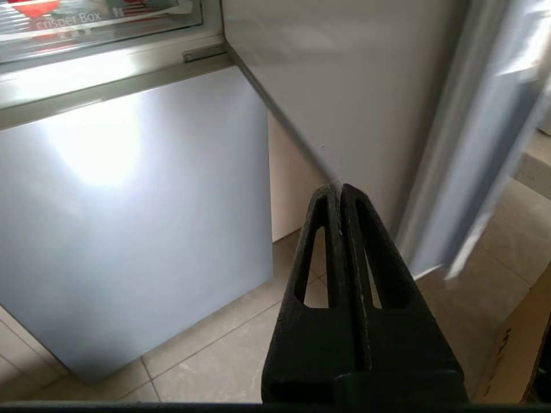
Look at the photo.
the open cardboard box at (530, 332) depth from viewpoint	82.4cm
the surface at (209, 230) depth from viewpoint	95.7cm
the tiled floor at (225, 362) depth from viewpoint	111.3cm
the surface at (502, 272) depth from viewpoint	125.0cm
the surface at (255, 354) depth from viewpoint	111.8cm
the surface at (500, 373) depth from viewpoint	88.7cm
